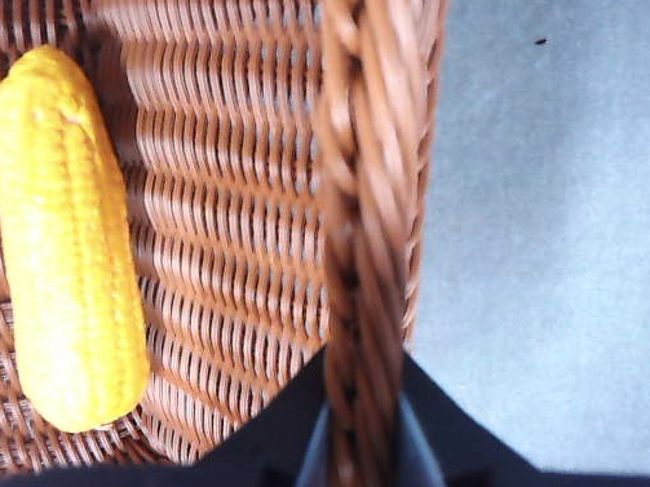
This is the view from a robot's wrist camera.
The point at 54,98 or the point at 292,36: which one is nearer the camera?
point at 292,36
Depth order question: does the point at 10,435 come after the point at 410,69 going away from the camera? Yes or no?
Yes.
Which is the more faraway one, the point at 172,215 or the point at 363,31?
point at 172,215
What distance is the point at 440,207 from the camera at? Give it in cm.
29.8
